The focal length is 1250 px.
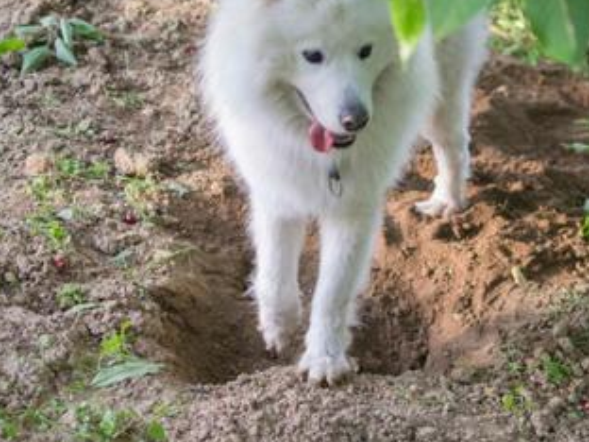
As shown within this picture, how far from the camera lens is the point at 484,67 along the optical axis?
575 centimetres

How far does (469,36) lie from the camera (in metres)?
4.61

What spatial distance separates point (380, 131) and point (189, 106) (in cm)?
130

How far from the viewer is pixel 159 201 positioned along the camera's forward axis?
4.58 m

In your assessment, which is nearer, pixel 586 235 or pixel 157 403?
pixel 157 403

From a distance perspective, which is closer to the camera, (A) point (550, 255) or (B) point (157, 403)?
(B) point (157, 403)

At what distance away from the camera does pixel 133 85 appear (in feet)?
16.7

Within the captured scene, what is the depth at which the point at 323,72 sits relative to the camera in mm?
3639

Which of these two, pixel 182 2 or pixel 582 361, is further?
pixel 182 2

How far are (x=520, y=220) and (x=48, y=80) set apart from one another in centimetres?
193

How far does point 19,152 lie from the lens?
458 cm

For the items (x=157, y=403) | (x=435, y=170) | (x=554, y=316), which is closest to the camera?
(x=157, y=403)

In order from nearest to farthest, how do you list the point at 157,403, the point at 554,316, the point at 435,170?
1. the point at 157,403
2. the point at 554,316
3. the point at 435,170

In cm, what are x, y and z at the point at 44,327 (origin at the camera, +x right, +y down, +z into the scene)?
(-75, 32, 378)

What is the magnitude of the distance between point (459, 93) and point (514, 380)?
1.23 metres

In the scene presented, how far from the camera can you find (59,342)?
3.73 meters

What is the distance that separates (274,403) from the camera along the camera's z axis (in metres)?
3.68

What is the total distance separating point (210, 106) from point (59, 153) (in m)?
0.60

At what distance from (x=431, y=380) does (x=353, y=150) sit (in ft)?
2.54

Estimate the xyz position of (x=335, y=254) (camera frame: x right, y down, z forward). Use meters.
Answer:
(0.13, 0.11, 4.09)

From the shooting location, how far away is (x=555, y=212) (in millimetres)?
4891

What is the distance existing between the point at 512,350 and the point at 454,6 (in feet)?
8.59

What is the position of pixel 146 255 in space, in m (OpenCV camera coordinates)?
(-0.51, 0.12, 4.30)
